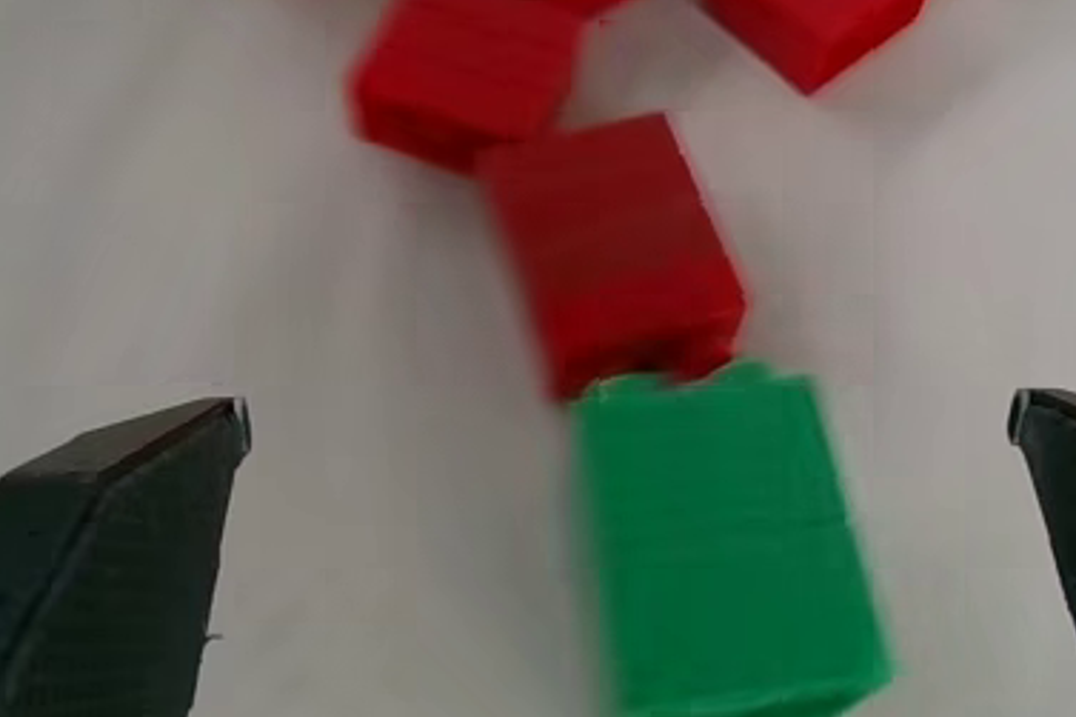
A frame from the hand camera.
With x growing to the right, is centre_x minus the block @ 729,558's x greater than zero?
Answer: no
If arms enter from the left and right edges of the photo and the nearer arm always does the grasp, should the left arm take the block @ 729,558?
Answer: no
